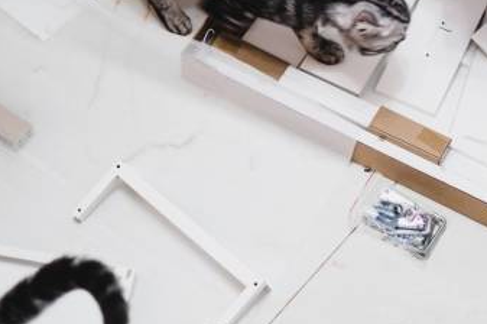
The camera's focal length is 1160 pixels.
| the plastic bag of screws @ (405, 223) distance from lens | 5.7 feet |
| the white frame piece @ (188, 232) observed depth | 5.6 feet |
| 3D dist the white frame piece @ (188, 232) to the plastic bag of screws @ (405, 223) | 1.1 feet |
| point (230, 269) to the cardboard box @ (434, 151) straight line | 1.1 feet |
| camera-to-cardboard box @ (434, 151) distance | 5.7 feet |
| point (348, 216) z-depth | 5.8 feet |
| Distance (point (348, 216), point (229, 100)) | 0.9 feet |
